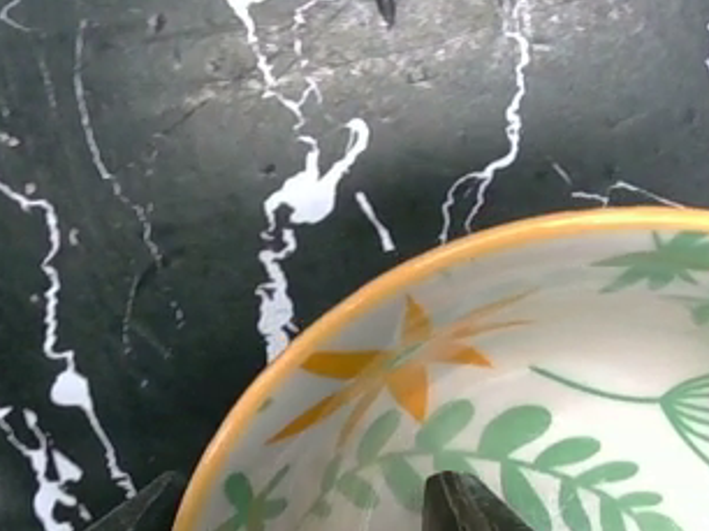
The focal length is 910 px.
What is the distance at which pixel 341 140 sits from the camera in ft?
0.524

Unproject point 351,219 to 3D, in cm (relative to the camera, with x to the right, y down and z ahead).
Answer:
(-0.1, -0.8, 16.1)

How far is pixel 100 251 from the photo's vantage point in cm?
16.3

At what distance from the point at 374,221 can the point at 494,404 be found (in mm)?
38

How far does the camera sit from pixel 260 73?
0.522 ft

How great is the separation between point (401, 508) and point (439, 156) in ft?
0.200

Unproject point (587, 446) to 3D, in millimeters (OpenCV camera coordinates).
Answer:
(41, 31, 156)

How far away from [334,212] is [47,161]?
5.1 centimetres

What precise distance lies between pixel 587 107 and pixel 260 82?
5.5cm

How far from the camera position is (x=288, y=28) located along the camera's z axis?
0.519 ft

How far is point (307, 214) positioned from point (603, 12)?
0.059m

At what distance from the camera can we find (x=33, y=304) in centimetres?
16.5

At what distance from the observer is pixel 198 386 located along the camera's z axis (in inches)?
6.51

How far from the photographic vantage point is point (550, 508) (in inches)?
6.24

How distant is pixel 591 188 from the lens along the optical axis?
0.160 m

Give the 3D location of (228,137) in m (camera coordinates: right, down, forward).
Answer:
(-0.022, -0.021, 0.160)

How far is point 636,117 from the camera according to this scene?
15.8 cm

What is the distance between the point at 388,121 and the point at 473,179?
1.8cm
